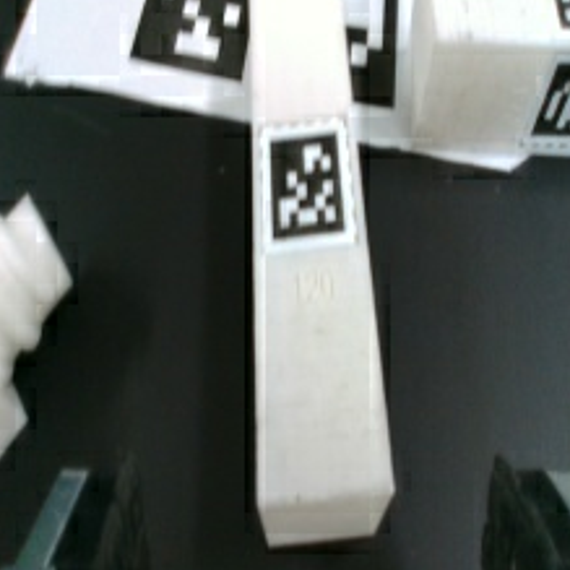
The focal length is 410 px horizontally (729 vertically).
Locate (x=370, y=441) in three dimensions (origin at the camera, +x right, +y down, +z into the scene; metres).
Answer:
(0.019, 0.020, 0.092)

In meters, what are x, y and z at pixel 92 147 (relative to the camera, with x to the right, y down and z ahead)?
(-0.074, -0.030, 0.159)

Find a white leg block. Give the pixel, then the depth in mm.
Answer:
(318, 305), 103 mm

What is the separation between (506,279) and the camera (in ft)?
0.45

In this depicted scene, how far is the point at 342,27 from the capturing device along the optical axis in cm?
13.1

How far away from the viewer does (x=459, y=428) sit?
4.84 inches

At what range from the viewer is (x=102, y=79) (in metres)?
0.17

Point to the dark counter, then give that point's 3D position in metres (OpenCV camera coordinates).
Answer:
(152, 383), at (-0.042, 0.018, 0.131)

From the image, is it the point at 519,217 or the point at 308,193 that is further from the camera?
the point at 519,217

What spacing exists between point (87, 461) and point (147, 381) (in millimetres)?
21

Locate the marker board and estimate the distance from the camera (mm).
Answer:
(204,32), 173 mm

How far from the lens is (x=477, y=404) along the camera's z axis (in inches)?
4.91

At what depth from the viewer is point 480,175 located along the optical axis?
5.81 inches

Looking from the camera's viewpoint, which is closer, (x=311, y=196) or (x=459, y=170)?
(x=311, y=196)

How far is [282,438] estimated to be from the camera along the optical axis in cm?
9.4

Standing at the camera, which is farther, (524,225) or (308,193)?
(524,225)

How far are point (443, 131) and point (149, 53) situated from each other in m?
0.12

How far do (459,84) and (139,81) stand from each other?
4.75 inches

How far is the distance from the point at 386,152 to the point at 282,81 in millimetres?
47

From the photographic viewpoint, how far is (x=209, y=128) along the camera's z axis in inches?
6.25
